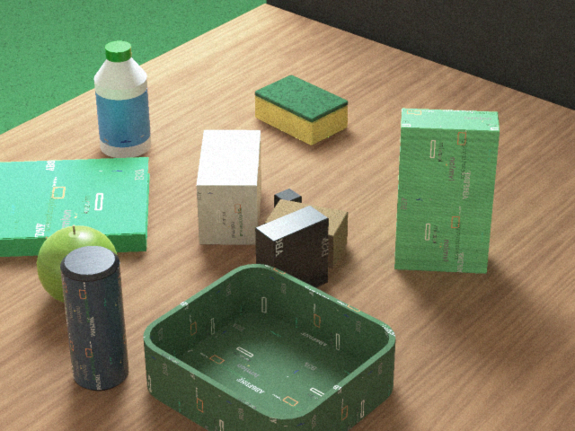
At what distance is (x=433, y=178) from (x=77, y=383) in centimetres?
40.7

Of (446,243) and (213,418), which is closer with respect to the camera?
(213,418)

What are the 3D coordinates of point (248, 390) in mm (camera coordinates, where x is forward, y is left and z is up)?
(1280, 36, -163)

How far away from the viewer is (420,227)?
1415 mm

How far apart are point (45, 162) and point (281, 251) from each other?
1.215 feet

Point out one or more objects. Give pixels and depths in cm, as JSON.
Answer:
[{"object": "can", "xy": [95, 317], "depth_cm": 123.3}, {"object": "box", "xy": [446, 189], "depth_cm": 138.8}]

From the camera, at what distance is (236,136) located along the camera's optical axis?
153.3 cm

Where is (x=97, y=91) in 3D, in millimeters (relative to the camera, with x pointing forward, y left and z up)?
(1609, 223, 146)

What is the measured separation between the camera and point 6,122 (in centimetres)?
303.7

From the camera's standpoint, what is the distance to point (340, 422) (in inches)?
48.06

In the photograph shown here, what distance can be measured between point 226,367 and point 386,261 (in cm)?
24.3

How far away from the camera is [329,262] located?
56.93 inches

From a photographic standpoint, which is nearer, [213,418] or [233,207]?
[213,418]

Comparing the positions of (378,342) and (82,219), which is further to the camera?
(82,219)

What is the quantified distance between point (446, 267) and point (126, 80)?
0.440m

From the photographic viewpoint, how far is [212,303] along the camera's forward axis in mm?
1332

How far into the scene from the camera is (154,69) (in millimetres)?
1838

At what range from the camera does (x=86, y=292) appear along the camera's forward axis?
3.993ft
